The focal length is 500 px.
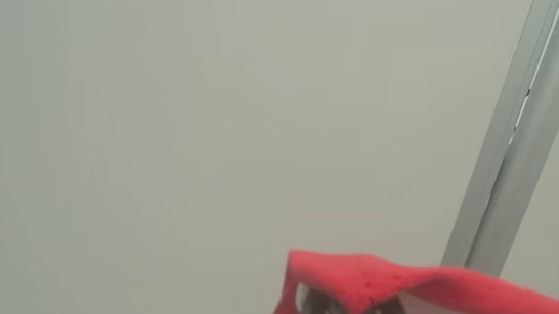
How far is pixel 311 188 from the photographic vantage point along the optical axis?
479mm

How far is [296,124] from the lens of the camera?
1.531 feet

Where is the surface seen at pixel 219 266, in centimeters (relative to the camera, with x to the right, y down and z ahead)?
(-5.5, 10.3, 48.3)

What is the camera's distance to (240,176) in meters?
0.470

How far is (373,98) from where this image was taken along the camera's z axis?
1.542ft

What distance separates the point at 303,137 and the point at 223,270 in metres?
0.146

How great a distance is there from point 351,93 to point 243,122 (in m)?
0.100

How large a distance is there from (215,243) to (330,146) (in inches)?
5.45

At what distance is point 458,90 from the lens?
47.9 cm

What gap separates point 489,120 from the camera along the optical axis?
0.489 metres

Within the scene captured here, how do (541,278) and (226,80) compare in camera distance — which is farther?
(541,278)

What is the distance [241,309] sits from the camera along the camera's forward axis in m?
0.494

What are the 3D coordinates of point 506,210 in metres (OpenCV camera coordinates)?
(0.241, 0.056, 0.513)

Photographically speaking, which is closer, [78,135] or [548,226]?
[78,135]

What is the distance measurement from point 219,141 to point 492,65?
268 millimetres

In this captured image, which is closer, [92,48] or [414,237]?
[92,48]

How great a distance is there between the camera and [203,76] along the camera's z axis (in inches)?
17.70

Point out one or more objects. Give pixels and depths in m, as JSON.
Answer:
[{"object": "bare pale wall", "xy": [14, 57], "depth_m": 0.430}]
